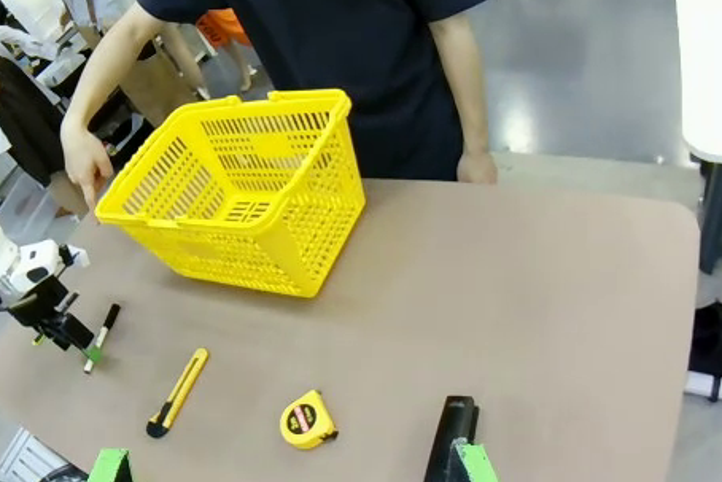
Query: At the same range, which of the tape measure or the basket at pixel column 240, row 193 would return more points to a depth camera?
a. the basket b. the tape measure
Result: a.
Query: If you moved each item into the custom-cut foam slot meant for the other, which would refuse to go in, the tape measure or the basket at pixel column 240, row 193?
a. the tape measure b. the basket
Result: b.
